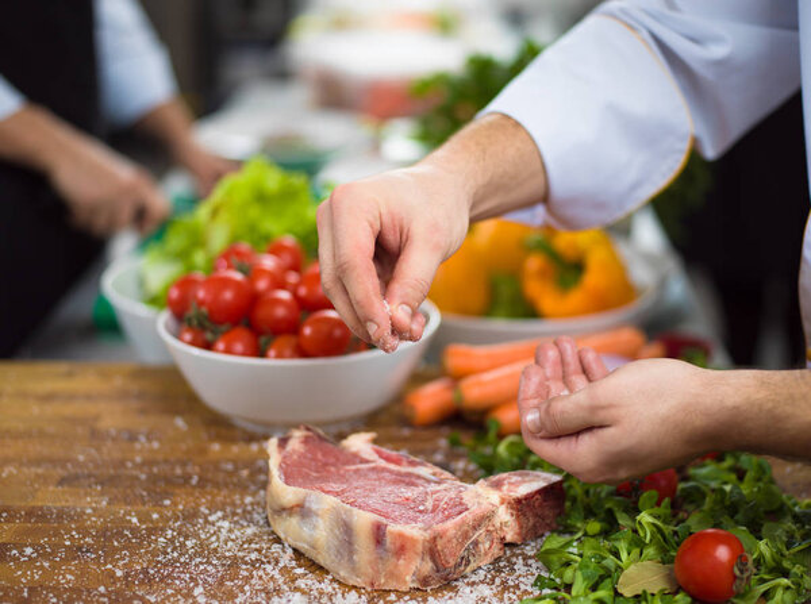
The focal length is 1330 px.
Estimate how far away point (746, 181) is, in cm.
180.5
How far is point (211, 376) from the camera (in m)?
1.047
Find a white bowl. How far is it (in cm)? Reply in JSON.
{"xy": [298, 380], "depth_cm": 103.9}
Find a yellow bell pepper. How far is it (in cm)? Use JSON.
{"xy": [575, 274], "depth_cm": 128.1}
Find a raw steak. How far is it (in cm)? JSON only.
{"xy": [398, 511], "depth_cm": 91.6}
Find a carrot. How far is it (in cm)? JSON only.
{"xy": [526, 350], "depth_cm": 115.0}
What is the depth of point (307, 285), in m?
1.071
